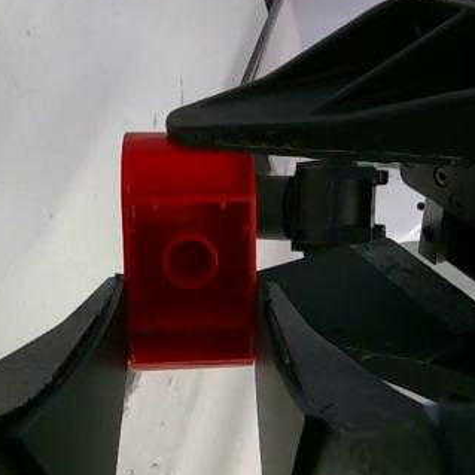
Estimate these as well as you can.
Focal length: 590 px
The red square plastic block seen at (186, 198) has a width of 31 millimetres.
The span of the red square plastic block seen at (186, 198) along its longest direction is 53 millimetres.
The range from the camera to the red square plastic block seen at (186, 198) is 137 millimetres.
